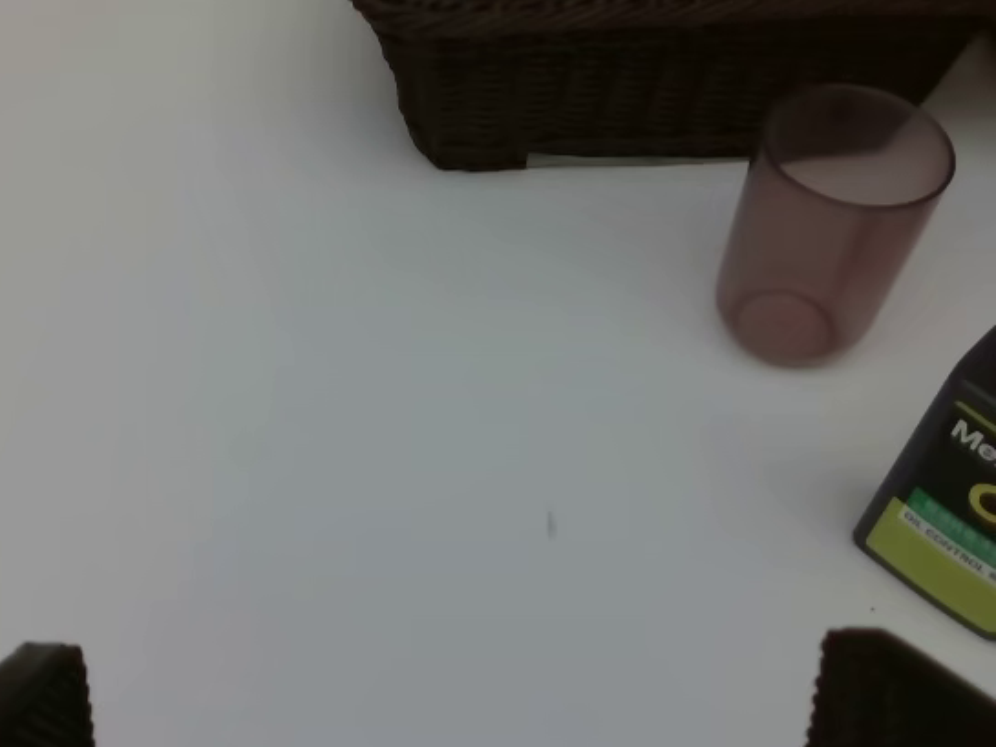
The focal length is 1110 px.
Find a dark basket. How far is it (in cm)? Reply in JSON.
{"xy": [649, 66], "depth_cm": 50.4}
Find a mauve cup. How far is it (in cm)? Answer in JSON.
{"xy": [832, 221], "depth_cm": 41.0}
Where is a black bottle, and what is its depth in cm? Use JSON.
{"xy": [945, 525], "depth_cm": 37.6}
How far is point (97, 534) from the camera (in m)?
0.427
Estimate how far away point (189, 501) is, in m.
0.436
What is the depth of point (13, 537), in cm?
42.6
